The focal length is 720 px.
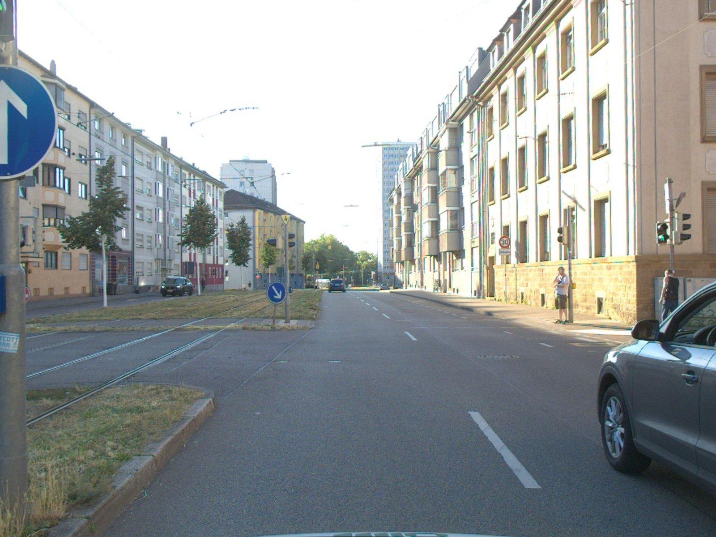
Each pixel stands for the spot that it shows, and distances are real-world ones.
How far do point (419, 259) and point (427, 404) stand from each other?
66.1 m

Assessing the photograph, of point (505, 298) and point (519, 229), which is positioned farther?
point (505, 298)

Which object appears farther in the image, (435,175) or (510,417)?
(435,175)

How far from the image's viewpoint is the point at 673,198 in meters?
20.2

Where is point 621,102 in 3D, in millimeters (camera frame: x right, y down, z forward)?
(8359, -5006, 22938)

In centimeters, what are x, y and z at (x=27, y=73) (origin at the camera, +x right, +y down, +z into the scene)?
(-178, -100, 387)

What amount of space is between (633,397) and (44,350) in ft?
40.8

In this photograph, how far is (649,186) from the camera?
2203 cm

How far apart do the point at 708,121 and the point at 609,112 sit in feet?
10.0

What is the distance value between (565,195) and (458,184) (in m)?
22.3

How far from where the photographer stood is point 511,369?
11845 mm

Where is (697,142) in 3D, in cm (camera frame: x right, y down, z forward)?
(1035, -365, 2206)

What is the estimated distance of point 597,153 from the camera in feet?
83.1

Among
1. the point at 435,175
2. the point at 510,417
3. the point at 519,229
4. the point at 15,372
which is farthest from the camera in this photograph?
the point at 435,175

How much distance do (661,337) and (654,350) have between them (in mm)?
276

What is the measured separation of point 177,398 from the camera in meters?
8.09

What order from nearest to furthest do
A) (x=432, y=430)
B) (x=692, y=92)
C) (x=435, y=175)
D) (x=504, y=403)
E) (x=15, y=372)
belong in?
(x=432, y=430), (x=504, y=403), (x=15, y=372), (x=692, y=92), (x=435, y=175)

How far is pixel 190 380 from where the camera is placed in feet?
33.4

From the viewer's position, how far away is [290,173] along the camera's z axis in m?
32.7

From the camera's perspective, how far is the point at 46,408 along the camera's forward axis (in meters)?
8.30

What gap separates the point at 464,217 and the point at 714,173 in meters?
28.3

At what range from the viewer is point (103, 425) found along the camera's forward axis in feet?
22.0

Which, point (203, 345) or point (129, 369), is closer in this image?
point (129, 369)
